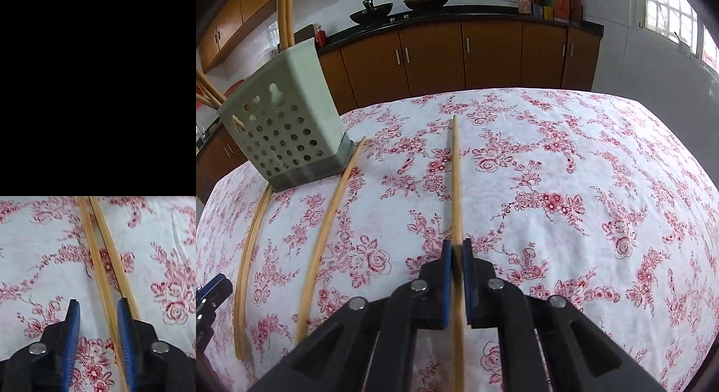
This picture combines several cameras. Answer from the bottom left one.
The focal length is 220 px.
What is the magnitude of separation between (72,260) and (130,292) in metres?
0.05

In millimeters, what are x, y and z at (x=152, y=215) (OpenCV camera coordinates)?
(53, -75, 200)

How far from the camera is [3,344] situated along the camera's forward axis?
127mm

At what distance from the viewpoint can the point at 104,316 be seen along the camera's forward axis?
0.14 meters

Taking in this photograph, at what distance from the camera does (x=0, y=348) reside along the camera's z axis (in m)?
0.12

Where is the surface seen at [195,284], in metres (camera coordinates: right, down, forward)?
(0.075, -0.005, 0.162)

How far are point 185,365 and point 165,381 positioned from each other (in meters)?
0.01

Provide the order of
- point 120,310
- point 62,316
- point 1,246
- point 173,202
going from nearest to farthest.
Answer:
point 120,310
point 62,316
point 1,246
point 173,202

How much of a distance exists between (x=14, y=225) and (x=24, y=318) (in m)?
0.09

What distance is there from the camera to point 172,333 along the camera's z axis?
0.14 metres

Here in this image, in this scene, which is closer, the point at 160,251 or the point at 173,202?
the point at 160,251

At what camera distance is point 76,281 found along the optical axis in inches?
6.13

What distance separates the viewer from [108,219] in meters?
0.19

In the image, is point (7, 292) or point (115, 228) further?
point (115, 228)

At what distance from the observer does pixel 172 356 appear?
0.253 feet

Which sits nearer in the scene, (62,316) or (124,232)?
(62,316)

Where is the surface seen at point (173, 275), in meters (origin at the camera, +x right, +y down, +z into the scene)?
(0.058, -0.013, 0.165)

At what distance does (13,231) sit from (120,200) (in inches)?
4.28

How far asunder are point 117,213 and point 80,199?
0.126 ft

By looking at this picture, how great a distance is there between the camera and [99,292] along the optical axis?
153 mm

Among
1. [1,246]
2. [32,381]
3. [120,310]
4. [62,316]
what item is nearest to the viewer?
[32,381]

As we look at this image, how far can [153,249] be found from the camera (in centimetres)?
17.7
